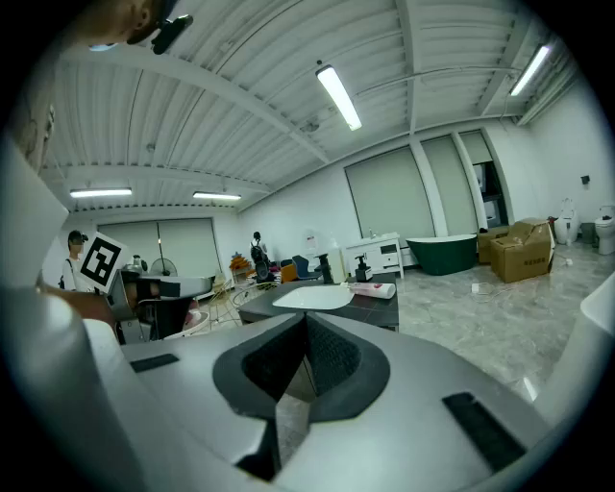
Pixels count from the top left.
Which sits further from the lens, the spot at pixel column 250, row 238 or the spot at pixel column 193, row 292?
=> spot at pixel column 250, row 238
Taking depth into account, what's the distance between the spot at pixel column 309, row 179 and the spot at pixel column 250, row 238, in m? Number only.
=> 2.98
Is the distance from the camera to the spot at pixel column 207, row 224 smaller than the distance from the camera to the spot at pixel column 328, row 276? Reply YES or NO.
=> NO
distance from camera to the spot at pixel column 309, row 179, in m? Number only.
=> 3.66
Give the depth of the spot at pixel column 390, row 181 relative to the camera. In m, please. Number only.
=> 2.76
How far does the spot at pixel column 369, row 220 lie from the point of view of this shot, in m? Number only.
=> 3.10
